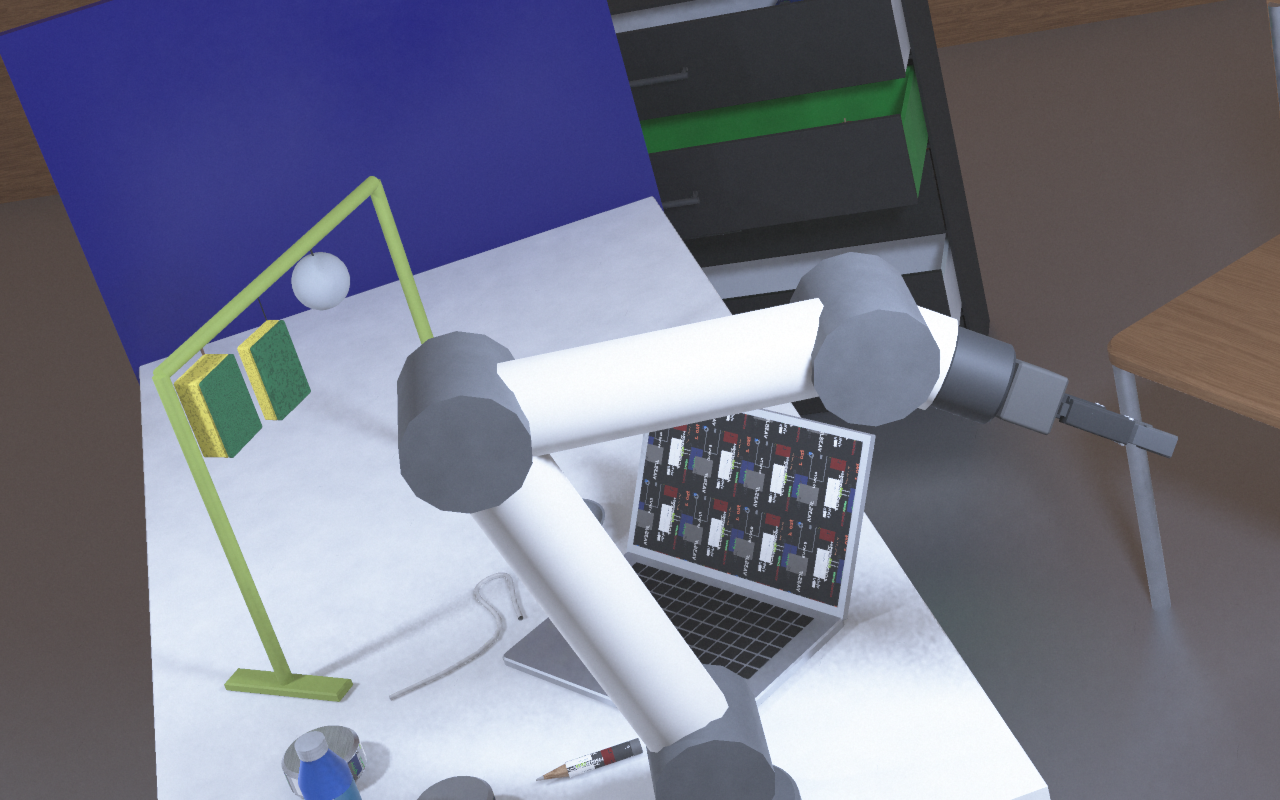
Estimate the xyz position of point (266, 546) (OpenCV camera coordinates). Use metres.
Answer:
(-0.473, 0.186, 2.698)

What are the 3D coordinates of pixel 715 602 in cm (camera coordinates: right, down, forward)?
(8.2, 22.1, 232.0)

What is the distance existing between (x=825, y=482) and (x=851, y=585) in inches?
4.42

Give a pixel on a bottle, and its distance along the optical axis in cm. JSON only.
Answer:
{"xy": [323, 771], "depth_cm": 206.4}

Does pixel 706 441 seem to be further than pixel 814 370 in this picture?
Yes

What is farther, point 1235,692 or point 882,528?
point 882,528

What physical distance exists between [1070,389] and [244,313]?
1.483 m

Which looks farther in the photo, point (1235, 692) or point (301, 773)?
point (1235, 692)

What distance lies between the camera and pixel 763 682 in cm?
217.8

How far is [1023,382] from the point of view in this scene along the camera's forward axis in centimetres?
180.2

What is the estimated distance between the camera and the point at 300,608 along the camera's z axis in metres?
2.549

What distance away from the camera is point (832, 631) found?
7.315 feet

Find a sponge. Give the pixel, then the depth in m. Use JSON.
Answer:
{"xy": [274, 370], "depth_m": 2.339}

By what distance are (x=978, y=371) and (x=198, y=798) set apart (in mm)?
997

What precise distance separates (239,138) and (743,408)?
1573mm

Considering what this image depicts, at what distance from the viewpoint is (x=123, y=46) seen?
306.0cm

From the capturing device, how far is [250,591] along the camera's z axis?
2332 millimetres

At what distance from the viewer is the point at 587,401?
1748 mm

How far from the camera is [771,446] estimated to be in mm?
2310
